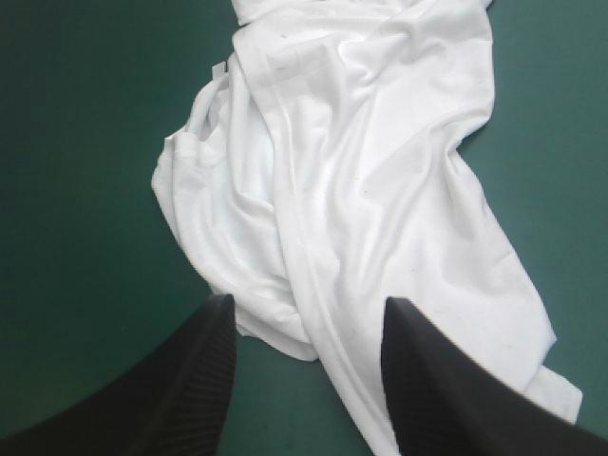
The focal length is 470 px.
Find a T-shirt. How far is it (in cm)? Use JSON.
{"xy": [360, 143], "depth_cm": 41.5}
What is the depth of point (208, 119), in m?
0.450
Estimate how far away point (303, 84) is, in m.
0.435
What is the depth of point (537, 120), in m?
0.401
